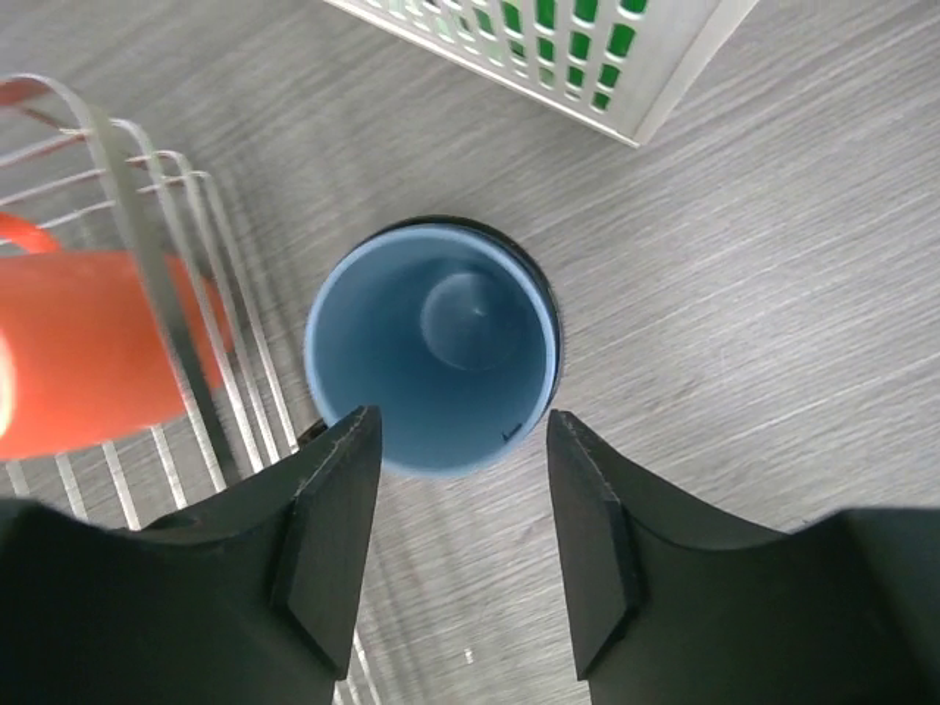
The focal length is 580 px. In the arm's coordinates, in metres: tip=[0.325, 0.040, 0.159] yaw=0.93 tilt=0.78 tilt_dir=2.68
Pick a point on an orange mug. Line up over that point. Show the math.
Orange mug: pixel (85, 370)
Going straight down, the gripper lands at: (509, 365)
Offset right in the image ~ -0.142 m
Offset up in the image ~ 0.004 m
Image right, in the arm's axes = (cos(yaw), sin(yaw)) = (cos(0.93), sin(0.93)) = (0.598, 0.802)
Image up, in the arm's axes = (-sin(yaw), cos(yaw)) = (-0.802, 0.598)
Move = offset right * image right + offset up * image up = -0.142 * (0.598, 0.802) + 0.004 * (-0.802, 0.598) = (-0.088, -0.111) m
Goal = tip + move = (0.325, 0.040) + (-0.088, -0.111) = (0.237, -0.071) m
Distance to move = sqrt((-0.088)**2 + (-0.111)**2) = 0.142 m
Lined up before moving (within 0.02 m)? 0.142 >= 0.02, so no
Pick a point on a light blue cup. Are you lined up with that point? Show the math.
Light blue cup: pixel (435, 329)
Going straight down, the gripper lands at: (509, 365)
Offset right in the image ~ -0.038 m
Offset up in the image ~ 0.014 m
Image right, in the arm's axes = (cos(yaw), sin(yaw)) = (cos(0.93), sin(0.93)) = (0.598, 0.802)
Image up, in the arm's axes = (-sin(yaw), cos(yaw)) = (-0.802, 0.598)
Move = offset right * image right + offset up * image up = -0.038 * (0.598, 0.802) + 0.014 * (-0.802, 0.598) = (-0.034, -0.022) m
Goal = tip + move = (0.325, 0.040) + (-0.034, -0.022) = (0.291, 0.018) m
Distance to move = sqrt((-0.034)**2 + (-0.022)**2) = 0.040 m
Lined up (within 0.02 m)? 0.040 >= 0.02, so no
